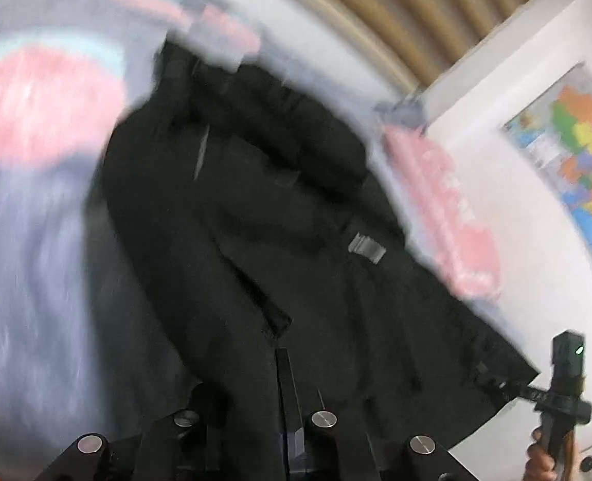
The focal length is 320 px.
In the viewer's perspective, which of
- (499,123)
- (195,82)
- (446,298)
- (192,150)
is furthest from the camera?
(499,123)

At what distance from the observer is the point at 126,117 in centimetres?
21.7

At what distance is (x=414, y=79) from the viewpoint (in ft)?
3.936

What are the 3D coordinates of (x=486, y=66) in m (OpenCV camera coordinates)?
(0.838, -0.765, 1.038)

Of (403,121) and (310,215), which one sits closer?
(310,215)

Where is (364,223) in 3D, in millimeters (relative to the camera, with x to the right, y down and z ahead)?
(97, -25, 443)

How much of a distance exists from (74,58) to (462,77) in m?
1.405

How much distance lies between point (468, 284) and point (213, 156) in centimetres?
76.6

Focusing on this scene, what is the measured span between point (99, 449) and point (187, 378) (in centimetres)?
10.6

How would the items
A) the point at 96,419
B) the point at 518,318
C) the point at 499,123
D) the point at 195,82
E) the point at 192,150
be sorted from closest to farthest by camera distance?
the point at 96,419 → the point at 192,150 → the point at 195,82 → the point at 518,318 → the point at 499,123

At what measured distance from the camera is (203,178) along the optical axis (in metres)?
0.259

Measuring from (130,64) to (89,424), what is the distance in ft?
1.330

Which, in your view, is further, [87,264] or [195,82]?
[195,82]

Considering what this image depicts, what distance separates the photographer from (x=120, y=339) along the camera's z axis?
0.464 feet

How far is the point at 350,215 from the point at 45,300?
371 mm

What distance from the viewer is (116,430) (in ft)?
0.367

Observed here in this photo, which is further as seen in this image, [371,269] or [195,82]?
[371,269]

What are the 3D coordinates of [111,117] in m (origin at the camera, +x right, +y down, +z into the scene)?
(-0.162, -0.116, 0.237)

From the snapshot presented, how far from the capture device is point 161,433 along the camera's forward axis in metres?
0.063

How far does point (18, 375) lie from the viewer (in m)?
0.091

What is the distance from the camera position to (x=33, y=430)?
0.270ft

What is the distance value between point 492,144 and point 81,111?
1.431 m

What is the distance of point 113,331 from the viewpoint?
14.2 centimetres
